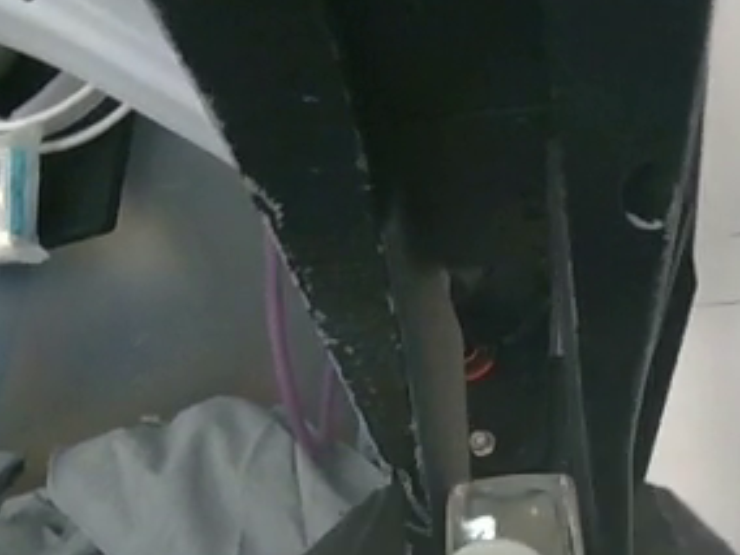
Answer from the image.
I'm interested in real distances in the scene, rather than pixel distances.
The spot at (347, 56) and the spot at (274, 551) are forty-one centimetres apart.
The segment joining the spot at (668, 261) and the spot at (285, 540) has a length of forty centimetres.
Relative to the camera, the spot at (347, 56) sits at a depth of fourteen centimetres.
Out of the spot at (670, 319) and the spot at (274, 551), closest to the camera is the spot at (670, 319).
From the camera's viewpoint, the closer of the spot at (668, 261) and the spot at (285, 540) is the spot at (668, 261).
The camera sees the spot at (220, 327) at a depth of sixty-seven centimetres.
The spot at (225, 506) sits fifty-two centimetres from the camera.
